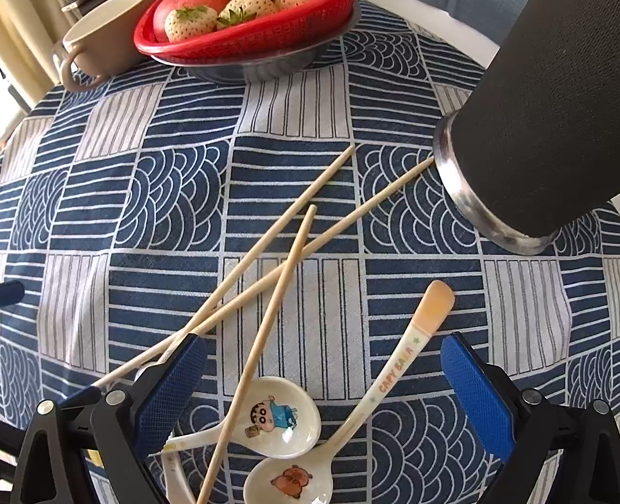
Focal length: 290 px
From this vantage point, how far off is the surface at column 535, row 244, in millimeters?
146 millimeters.
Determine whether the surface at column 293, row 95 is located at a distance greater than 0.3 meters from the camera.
No.
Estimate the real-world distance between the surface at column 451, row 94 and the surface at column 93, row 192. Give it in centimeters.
28.3 centimeters.
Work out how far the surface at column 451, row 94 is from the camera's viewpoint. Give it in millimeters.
190 millimeters.
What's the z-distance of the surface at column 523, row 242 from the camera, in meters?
0.145 meters.
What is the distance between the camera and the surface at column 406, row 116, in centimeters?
17.9 centimeters.
